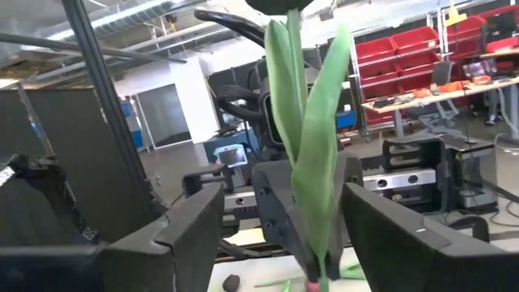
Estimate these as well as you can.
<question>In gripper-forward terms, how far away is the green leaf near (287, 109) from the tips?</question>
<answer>0.6 centimetres</answer>
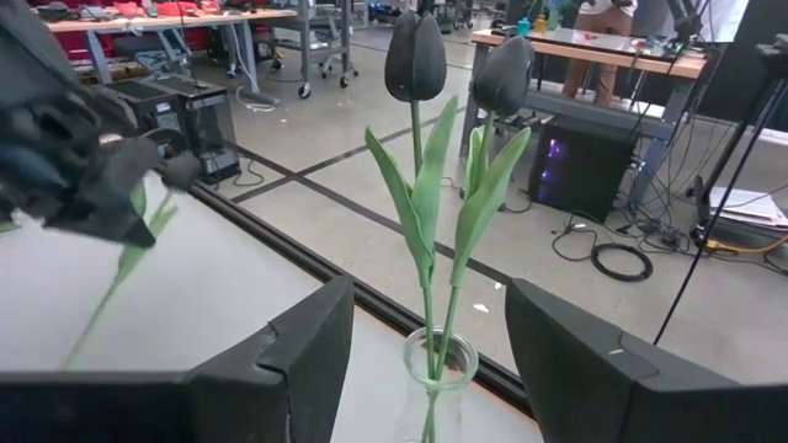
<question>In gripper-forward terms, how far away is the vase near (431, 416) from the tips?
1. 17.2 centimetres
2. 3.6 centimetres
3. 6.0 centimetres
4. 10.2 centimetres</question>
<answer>4. 10.2 centimetres</answer>
